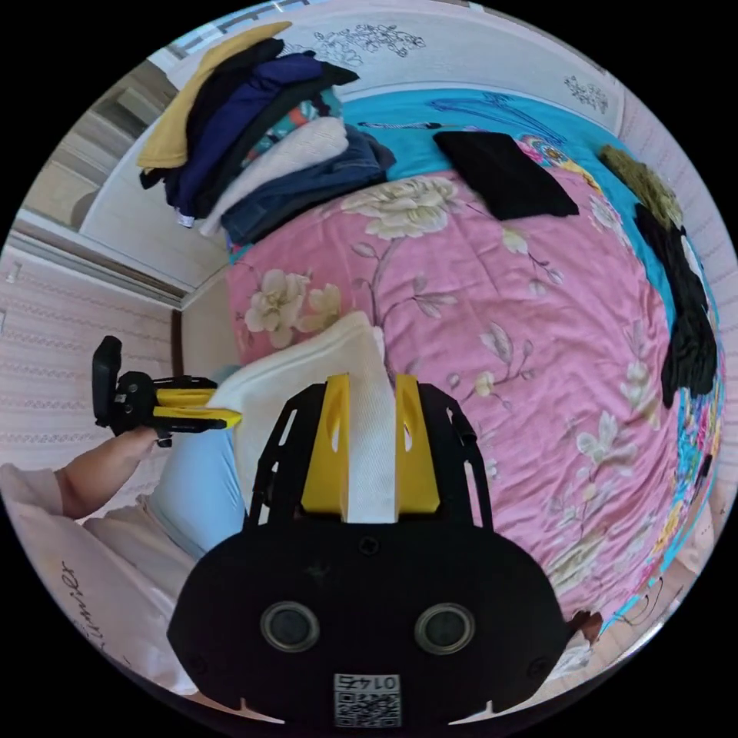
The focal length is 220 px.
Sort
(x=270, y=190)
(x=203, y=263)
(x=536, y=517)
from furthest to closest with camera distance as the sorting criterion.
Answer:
(x=203, y=263)
(x=270, y=190)
(x=536, y=517)

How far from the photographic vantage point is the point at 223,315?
1183 mm

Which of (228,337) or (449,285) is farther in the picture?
(228,337)

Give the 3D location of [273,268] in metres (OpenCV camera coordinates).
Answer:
(-0.169, -0.193, 0.343)

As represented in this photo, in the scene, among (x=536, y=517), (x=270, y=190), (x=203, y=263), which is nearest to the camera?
(x=536, y=517)

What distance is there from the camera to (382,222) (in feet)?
1.004

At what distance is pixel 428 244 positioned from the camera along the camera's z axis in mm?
294

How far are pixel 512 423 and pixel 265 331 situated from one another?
406 mm

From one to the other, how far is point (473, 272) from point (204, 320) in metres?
1.616

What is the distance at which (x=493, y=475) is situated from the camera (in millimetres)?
257

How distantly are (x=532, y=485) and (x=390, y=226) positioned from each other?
468 millimetres

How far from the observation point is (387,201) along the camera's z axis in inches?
12.25

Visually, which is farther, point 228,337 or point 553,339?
point 228,337

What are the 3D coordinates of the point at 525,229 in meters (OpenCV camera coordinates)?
(0.272, -0.250, 0.259)

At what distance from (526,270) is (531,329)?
0.099 meters

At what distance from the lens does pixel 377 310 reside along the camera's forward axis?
29.4 centimetres

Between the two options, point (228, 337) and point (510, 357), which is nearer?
point (510, 357)

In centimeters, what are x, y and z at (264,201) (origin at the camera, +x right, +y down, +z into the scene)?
(-19.8, -33.7, 31.1)

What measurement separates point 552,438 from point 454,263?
0.305m

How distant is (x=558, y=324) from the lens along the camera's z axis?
245 millimetres

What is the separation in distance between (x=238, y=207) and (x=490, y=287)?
1.594 feet

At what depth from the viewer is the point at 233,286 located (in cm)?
37.8

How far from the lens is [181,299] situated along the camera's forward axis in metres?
1.259
